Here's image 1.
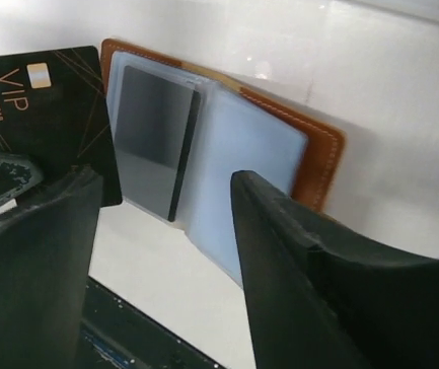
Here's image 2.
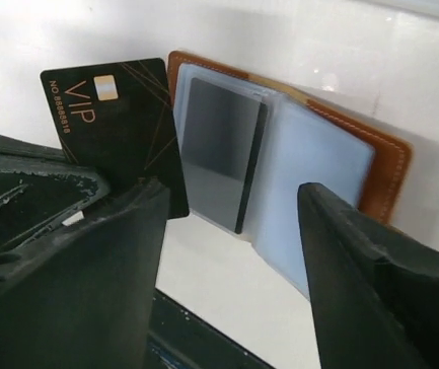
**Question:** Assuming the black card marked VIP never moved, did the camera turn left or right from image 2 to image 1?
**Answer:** Right

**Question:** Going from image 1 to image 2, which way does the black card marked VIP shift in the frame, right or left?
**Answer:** Right

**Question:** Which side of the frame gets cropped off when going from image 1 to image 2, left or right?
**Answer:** Right

